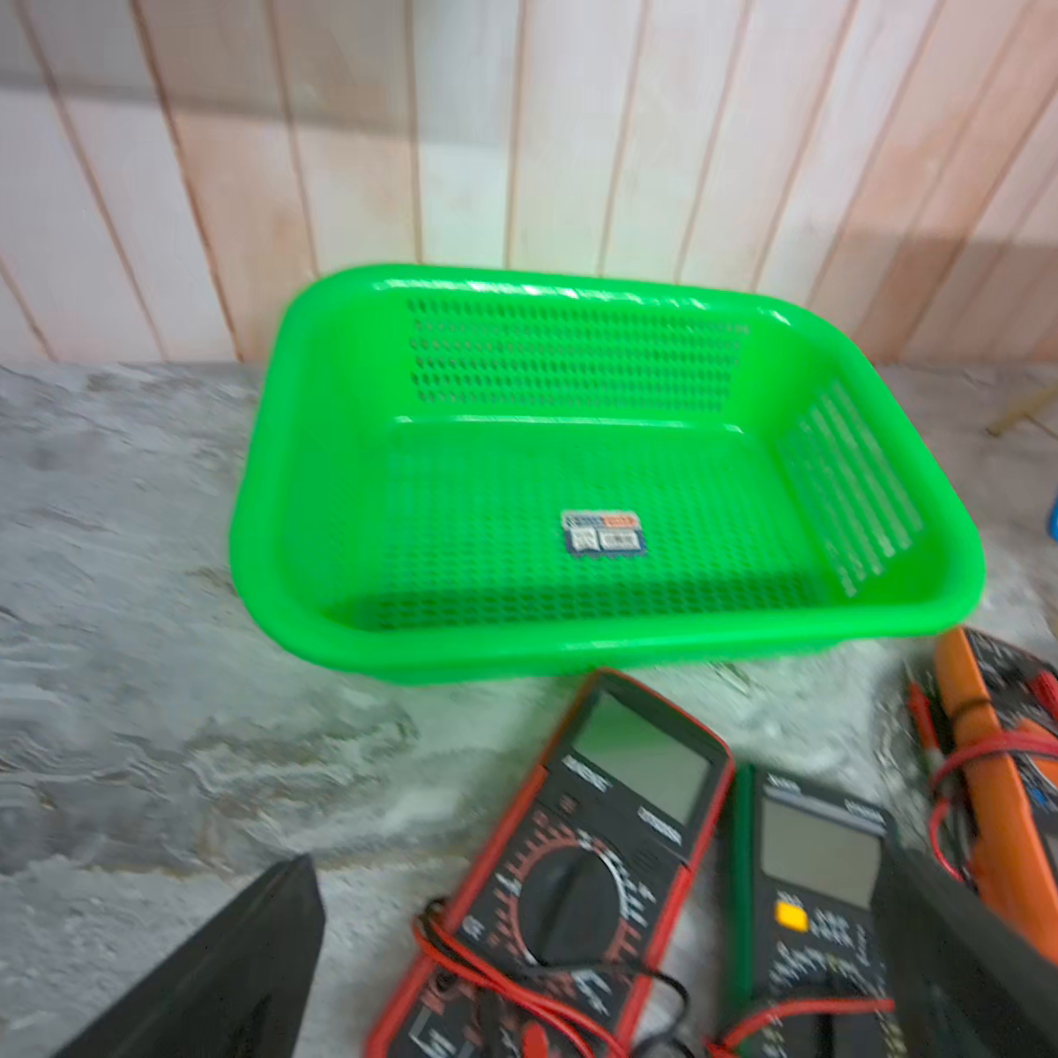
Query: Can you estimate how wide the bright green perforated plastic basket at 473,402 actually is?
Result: 367 millimeters
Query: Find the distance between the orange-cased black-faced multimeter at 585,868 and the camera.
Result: 250 millimeters
